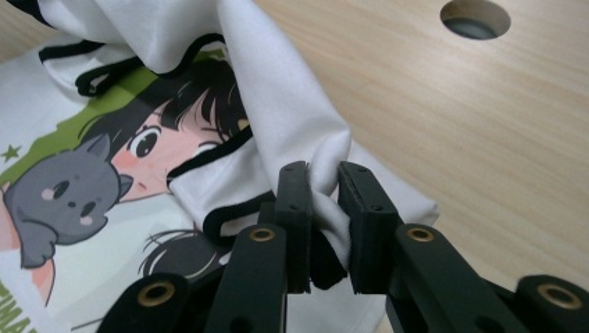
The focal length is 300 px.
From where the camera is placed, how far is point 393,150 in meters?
0.18

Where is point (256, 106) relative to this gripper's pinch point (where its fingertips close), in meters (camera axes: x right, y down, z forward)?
(-0.027, -0.036, 0.035)

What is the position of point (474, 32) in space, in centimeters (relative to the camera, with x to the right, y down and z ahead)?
(14.4, -10.7, 23.8)

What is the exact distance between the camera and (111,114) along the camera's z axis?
0.21m

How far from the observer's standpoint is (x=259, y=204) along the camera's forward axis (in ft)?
0.54

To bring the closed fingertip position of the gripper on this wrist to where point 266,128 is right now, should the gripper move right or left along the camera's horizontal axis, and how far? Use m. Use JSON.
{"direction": "left", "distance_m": 0.022}

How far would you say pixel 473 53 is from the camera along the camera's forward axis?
0.21 meters

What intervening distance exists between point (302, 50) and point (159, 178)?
0.450 ft

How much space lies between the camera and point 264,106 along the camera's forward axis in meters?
0.14

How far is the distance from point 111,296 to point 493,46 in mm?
290

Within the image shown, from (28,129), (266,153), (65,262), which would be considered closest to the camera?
(266,153)

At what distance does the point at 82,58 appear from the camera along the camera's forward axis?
0.23 m

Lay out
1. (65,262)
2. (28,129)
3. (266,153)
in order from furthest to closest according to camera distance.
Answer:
(28,129) > (65,262) > (266,153)

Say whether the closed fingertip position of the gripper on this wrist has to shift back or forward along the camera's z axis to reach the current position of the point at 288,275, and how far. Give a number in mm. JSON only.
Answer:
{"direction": "back", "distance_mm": 38}

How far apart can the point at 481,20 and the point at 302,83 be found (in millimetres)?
198

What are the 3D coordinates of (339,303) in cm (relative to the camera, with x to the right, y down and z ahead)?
(1.9, 5.7, 12.6)

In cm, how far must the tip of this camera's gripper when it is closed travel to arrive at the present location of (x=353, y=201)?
3.1

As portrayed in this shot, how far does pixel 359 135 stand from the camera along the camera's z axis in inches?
7.46

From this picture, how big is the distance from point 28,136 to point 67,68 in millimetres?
60

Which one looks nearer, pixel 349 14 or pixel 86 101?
pixel 86 101

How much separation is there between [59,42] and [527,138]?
35.4 cm

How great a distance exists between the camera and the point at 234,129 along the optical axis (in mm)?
193

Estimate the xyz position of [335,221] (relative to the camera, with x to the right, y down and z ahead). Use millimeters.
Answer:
(12, 16, 87)

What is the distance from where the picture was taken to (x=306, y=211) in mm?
74

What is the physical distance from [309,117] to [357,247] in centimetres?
7.3

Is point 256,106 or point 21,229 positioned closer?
point 256,106
